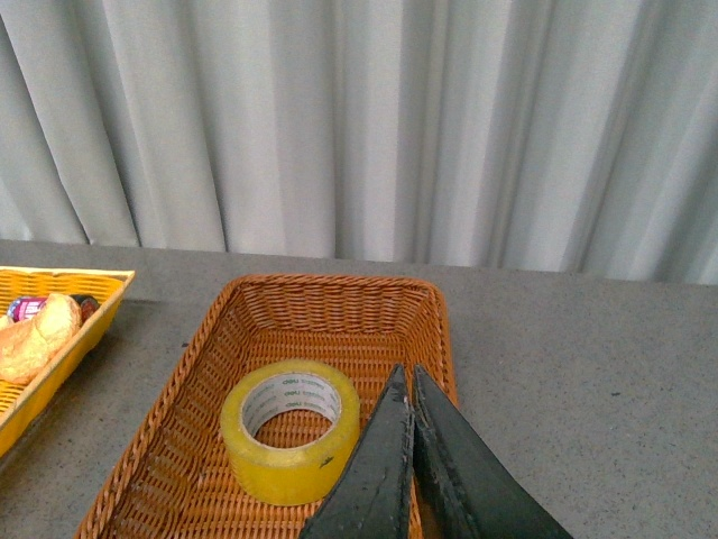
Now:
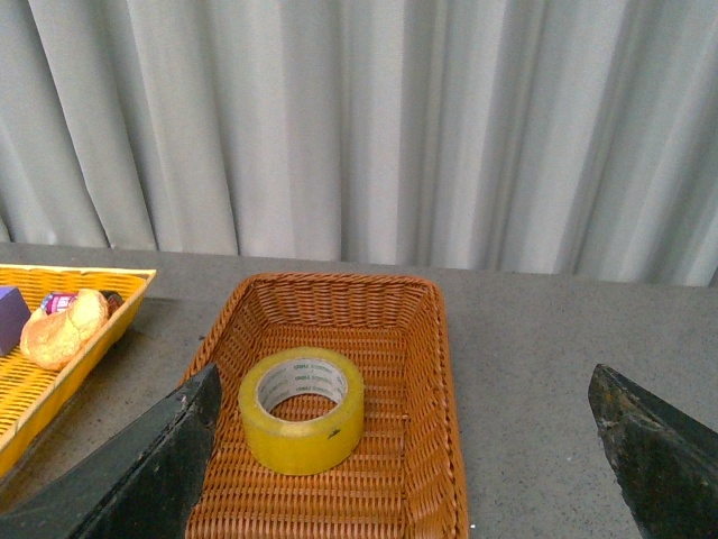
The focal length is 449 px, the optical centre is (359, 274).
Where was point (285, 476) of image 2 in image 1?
[273, 507]
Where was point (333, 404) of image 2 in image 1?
[326, 423]
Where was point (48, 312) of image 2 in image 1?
[15, 319]
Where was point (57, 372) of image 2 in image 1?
[24, 386]
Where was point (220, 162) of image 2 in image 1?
[204, 153]
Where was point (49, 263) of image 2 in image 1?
[22, 262]
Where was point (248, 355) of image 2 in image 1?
[234, 365]
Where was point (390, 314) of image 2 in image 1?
[388, 319]
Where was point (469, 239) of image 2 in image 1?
[471, 236]
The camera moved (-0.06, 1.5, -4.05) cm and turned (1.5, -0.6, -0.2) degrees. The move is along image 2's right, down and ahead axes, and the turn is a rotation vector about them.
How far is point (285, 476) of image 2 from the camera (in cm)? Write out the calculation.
Match in image 1: (273, 507)
Lens distortion: small
With the camera's turn undone = (273, 507) rotated by (-1.5, 0.6, 0.2) degrees = (276, 521)
Parallax in y = 521 - 476 = 45 px
Pixels from centre = 521 - 274 = 247 px
Depth = (focal length * move down - pixels from centre * move ahead) / parallax = (449 * 1.5 - 247 * (-4.05)) / 45 = (673.5 - (-1000.35)) / 45 = 1673.85 / 45 = 37.2 cm
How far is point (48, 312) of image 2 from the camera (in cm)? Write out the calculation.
Match in image 1: (15, 319)
Lens distortion: small
With the camera's turn undone = (15, 319) rotated by (-1.5, 0.6, 0.2) degrees = (21, 329)
Parallax in x = 21 - 48 = -27 px
Pixels from centre = 21 - 359 = -338 px
Depth = (focal length * move right - pixels from centre * move ahead) / parallax = (449 * (-0.06) - (-338) * (-4.05)) / (-27) = (-26.94 - 1368.9) / (-27) = -1395.84 / (-27) = 51.7 cm
